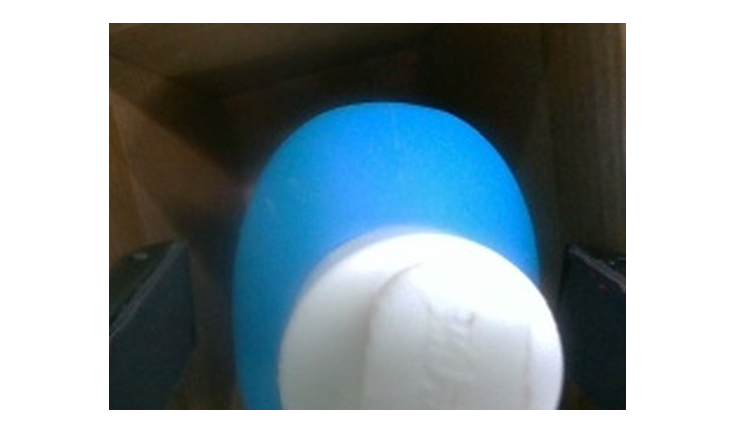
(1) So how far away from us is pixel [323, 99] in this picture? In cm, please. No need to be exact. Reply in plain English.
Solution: Its depth is about 24 cm.
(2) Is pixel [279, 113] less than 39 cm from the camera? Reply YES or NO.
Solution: YES.
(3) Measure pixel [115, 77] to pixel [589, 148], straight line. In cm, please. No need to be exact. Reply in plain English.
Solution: My estimate is 10 cm.
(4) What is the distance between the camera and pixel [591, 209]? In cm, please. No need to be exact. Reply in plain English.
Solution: Around 9 cm.
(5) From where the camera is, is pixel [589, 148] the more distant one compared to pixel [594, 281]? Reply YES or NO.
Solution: YES.
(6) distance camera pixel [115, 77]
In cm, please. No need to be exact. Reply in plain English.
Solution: Roughly 10 cm from the viewpoint.
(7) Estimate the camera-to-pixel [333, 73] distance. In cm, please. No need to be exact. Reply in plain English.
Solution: Roughly 23 cm.
